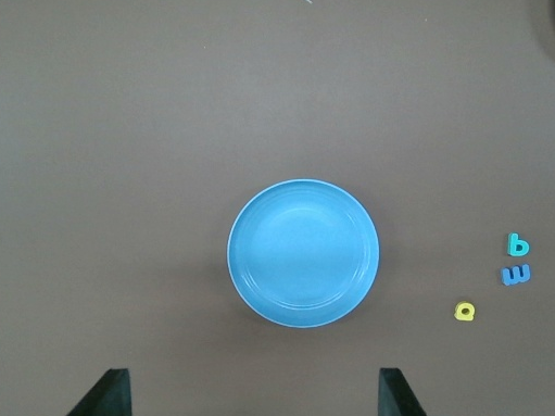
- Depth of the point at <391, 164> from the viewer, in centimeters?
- 55.8 cm
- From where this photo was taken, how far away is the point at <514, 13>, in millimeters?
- 536 mm
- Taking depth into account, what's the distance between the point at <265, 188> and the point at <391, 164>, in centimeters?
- 17.0 cm
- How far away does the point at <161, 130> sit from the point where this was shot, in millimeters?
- 559 mm
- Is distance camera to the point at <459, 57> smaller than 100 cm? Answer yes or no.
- Yes
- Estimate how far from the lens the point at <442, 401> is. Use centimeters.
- 58.9 cm
